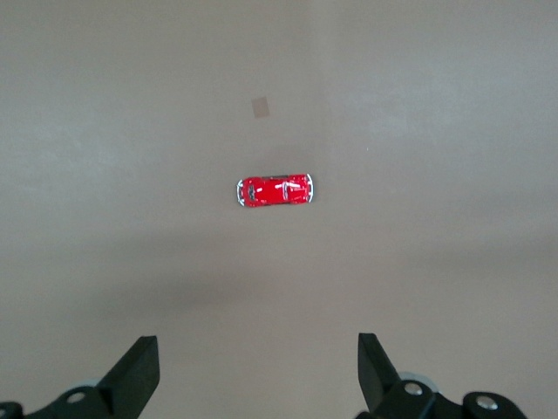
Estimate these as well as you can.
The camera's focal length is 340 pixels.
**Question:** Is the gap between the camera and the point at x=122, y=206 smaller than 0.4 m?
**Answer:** No.

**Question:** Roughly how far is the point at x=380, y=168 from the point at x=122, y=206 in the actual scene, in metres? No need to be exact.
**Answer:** Roughly 0.42 m.

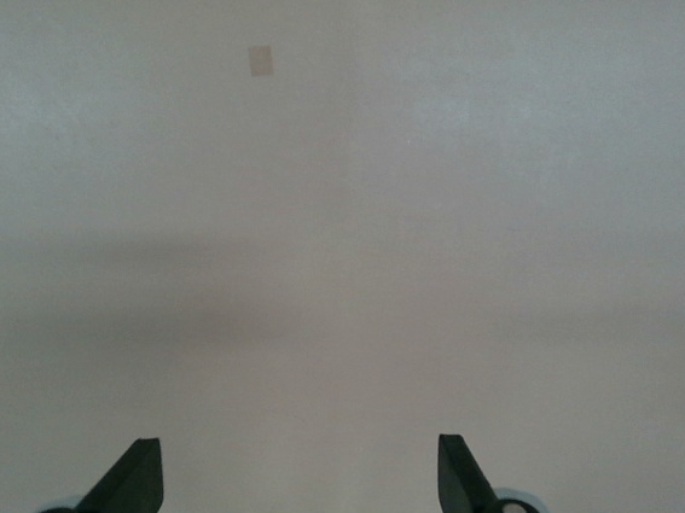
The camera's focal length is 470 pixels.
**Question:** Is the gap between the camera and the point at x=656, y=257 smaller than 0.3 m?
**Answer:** No.

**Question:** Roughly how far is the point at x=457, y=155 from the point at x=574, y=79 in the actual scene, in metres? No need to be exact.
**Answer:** Roughly 0.15 m.

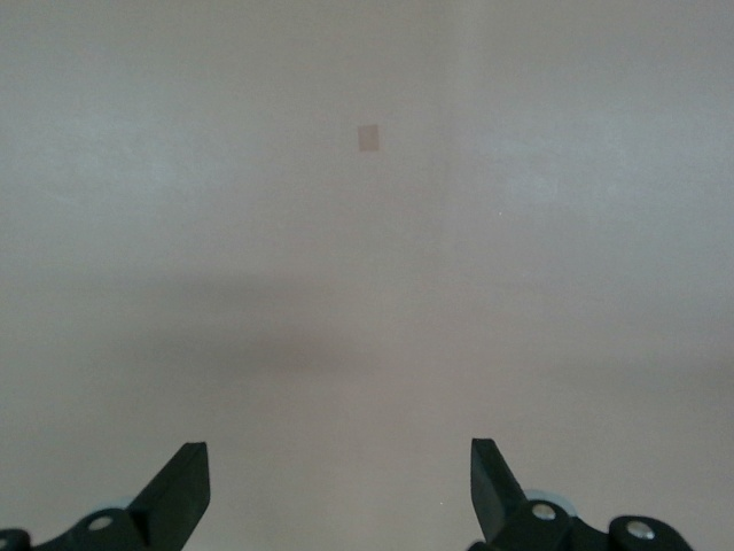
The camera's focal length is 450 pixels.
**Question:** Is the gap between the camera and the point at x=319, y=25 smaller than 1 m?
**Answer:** Yes.

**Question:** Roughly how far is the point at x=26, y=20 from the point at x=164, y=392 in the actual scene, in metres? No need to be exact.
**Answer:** Roughly 0.48 m.

